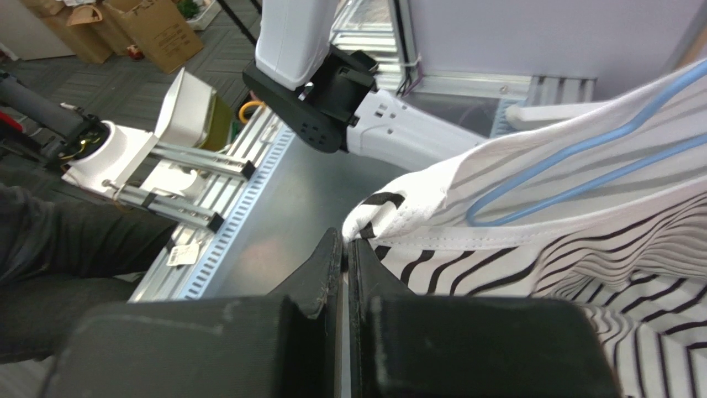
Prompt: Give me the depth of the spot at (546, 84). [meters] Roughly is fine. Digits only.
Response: 0.58

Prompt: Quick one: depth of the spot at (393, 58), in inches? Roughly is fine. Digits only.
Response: 28

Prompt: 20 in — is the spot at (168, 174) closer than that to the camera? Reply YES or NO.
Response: NO

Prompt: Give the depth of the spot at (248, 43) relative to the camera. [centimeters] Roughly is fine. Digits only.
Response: 251

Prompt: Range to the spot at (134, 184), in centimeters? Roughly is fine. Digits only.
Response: 71

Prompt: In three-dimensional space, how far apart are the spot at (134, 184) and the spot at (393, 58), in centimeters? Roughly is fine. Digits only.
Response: 58

